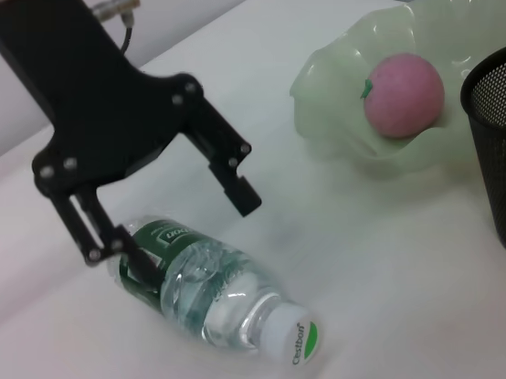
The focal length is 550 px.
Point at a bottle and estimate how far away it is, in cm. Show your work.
Position in the image: (207, 297)
Edges: (196, 336), (240, 251)
Size in pixels = sqrt((240 - 196)^2 + (336 - 251)^2) = 96 px
Actual size: about 5.6 cm
Distance from the camera = focal length * actual size / size in pixels = 550 * 5.6 / 96 = 32.1 cm
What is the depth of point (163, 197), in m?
0.52
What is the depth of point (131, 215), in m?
0.52
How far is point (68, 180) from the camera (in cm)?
26.9
